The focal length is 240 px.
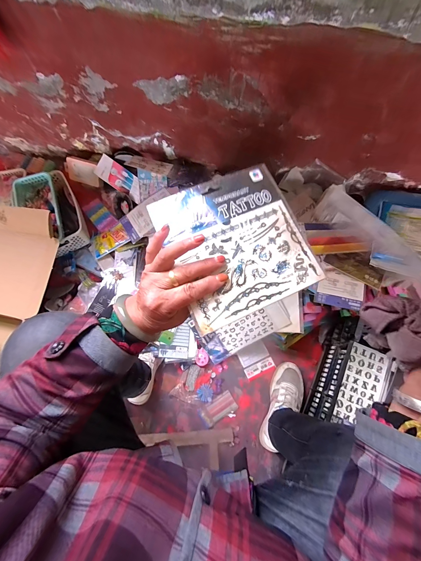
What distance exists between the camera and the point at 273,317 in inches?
27.22

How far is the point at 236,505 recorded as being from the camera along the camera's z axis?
0.278m

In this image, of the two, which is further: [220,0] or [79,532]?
[220,0]

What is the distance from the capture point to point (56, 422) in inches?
10.92

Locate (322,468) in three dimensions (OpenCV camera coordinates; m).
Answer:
(0.159, 0.267, 0.343)

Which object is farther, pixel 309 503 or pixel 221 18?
pixel 221 18

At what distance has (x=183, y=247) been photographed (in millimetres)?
251

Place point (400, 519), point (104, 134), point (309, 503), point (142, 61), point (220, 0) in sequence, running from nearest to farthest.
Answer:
point (400, 519) → point (309, 503) → point (220, 0) → point (142, 61) → point (104, 134)

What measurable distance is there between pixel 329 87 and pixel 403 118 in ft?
0.652

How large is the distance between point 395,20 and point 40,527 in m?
0.823

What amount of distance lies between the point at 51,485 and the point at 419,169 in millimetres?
1034

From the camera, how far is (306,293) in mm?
698

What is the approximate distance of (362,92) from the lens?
0.542 meters

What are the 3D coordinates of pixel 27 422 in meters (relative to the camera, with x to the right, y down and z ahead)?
(-0.202, 0.157, 0.267)

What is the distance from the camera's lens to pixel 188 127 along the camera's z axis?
0.721 metres

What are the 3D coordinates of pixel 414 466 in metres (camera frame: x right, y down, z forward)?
(0.183, 0.167, 0.217)

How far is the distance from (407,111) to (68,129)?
0.975 m

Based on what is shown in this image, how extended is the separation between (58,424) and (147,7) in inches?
28.76

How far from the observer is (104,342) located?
285 millimetres

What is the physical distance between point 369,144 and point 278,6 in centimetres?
40.4

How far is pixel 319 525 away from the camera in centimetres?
30.4

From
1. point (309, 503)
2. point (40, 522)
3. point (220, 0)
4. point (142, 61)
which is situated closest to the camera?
point (40, 522)

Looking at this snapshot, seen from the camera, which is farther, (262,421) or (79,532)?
(262,421)
